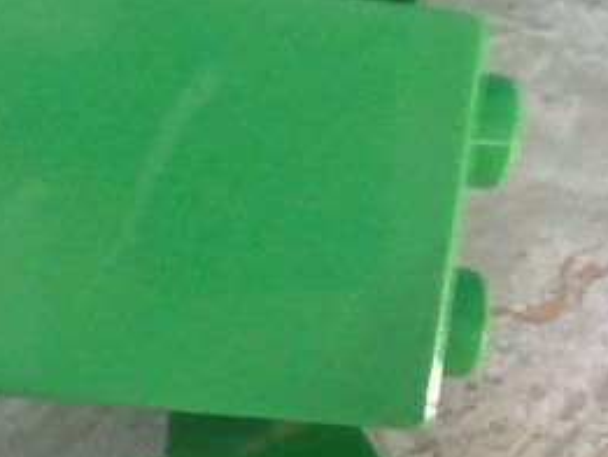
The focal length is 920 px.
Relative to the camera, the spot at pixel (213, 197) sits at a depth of 2.6 inches.
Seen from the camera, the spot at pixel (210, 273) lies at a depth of 2.6 inches.
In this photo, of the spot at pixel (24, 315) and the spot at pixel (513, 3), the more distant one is the spot at pixel (513, 3).
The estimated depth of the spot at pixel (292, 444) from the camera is 2.9 inches.
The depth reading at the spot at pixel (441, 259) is 2.7 inches.
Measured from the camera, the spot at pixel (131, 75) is 2.6 inches away.
